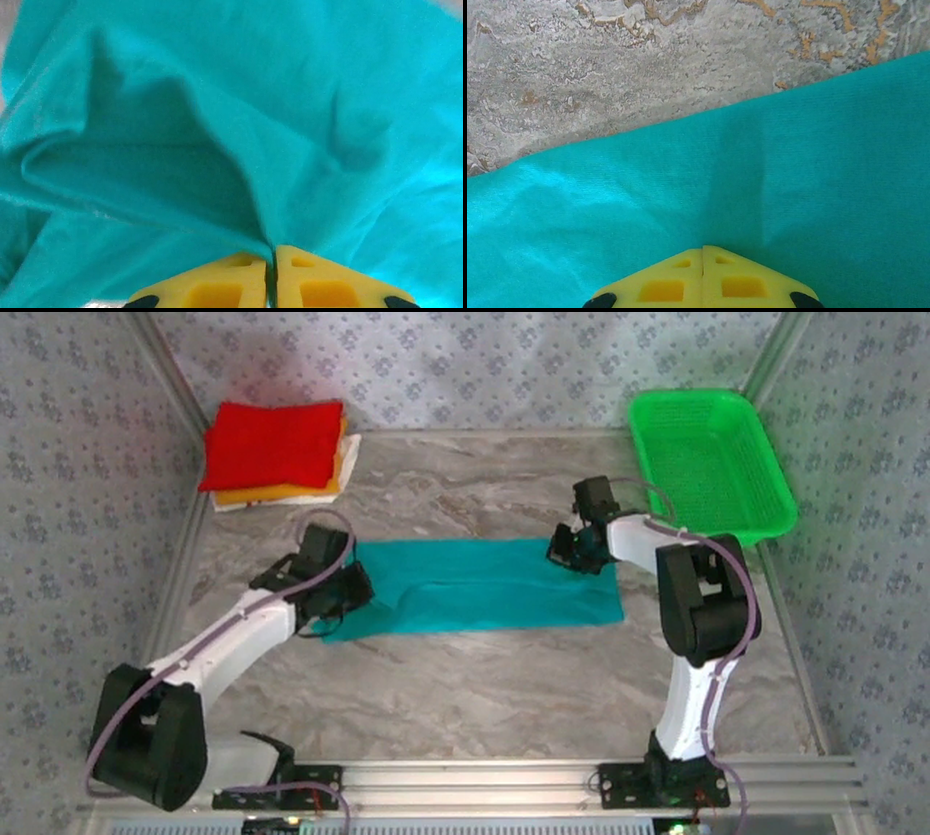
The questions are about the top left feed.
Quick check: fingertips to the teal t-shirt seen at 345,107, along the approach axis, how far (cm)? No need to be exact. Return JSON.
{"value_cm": 11}
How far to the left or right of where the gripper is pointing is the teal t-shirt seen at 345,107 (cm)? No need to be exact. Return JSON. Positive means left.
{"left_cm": -4}
